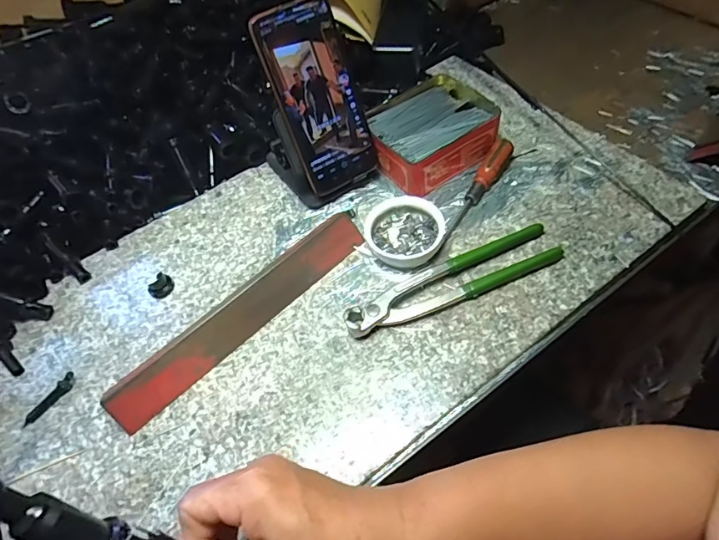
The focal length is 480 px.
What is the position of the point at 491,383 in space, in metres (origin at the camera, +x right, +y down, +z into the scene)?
(0.104, 0.089, 0.375)

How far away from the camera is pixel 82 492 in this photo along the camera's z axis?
0.36 meters

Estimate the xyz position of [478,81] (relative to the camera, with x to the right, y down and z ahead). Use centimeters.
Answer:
(15.2, -23.9, 60.2)

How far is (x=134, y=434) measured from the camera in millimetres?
382

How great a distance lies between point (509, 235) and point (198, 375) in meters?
0.30

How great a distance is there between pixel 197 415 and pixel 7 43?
49.3 centimetres

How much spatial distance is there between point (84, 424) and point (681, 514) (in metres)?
0.42

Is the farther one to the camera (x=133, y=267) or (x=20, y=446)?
(x=133, y=267)

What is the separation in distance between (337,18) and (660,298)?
70.2cm

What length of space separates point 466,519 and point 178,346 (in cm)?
26.3

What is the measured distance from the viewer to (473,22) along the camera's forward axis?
70.4 cm

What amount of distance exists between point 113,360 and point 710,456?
1.469 ft

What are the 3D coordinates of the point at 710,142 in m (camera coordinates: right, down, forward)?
(0.381, -0.139, 0.515)

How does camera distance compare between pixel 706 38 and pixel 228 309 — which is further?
pixel 706 38

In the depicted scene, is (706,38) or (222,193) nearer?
(222,193)

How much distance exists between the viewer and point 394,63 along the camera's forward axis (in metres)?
0.57

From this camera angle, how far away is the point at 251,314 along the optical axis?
0.42m

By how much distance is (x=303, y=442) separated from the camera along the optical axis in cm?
36.0

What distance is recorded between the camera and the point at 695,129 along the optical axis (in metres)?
0.54

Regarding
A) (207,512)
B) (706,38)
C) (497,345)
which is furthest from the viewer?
(706,38)

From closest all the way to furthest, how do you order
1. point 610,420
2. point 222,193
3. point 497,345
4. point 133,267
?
point 497,345, point 133,267, point 222,193, point 610,420

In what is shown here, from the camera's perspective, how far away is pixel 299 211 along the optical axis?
0.50 meters

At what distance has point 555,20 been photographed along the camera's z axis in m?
0.72
